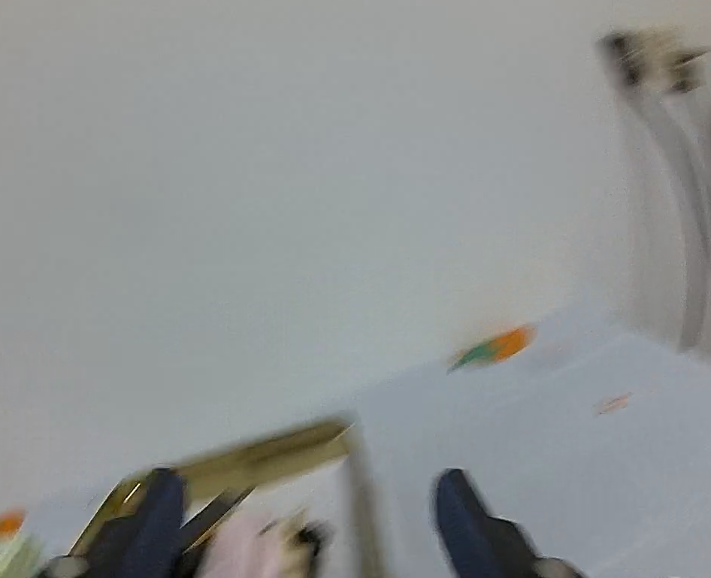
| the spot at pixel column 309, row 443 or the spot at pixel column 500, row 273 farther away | the spot at pixel column 500, row 273 |
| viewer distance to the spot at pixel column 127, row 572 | 6.7 centimetres |
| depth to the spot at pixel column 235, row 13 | 38.4 centimetres |
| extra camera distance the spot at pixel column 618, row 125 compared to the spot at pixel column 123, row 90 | 10.7 centimetres |
